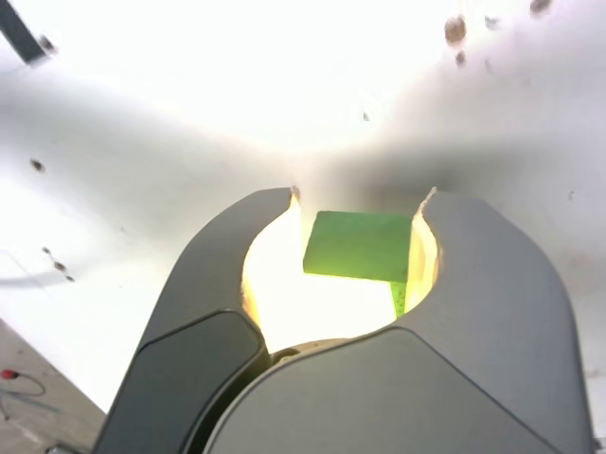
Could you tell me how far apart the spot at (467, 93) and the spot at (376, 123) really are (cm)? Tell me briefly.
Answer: Straight line: 5.4 centimeters.
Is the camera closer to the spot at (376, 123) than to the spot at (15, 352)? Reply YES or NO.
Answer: YES
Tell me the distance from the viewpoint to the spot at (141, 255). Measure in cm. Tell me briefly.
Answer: 33.7 centimeters or so.
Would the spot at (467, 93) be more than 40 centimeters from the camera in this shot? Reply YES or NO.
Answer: NO
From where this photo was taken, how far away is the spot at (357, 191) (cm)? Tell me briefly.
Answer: It's 25.9 centimeters away.
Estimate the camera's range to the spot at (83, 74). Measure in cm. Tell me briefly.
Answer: 24.6 centimeters from the camera.
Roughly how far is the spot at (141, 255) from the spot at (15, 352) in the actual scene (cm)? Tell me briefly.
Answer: Just about 237.1 centimeters.
